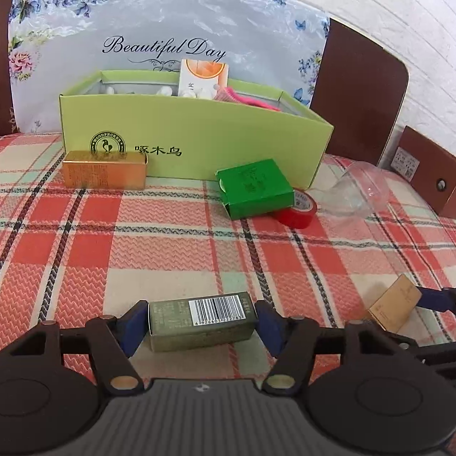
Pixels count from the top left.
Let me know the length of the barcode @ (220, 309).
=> 0.028 metres.
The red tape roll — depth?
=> 0.239 metres.
